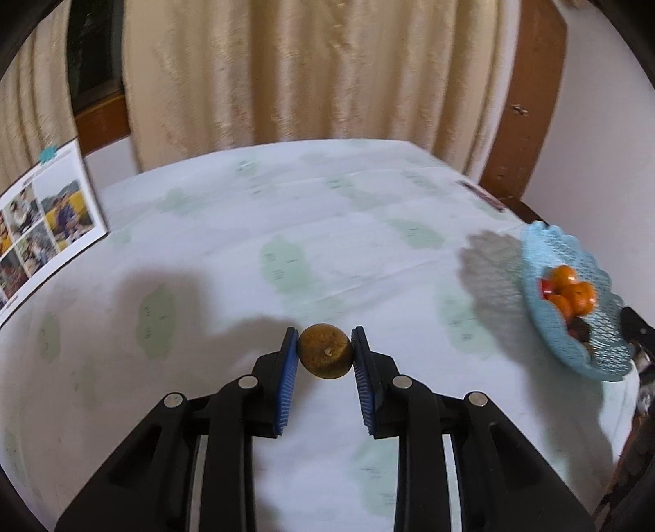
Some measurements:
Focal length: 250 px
Question: What is the depth value of the spot at pixel (499,298)?
Answer: Roughly 207 mm.

Question: What is the depth value of the spot at pixel (179,85)?
Answer: Roughly 374 mm.

Question: What is the depth value of the spot at pixel (301,346)?
Answer: Roughly 109 mm.

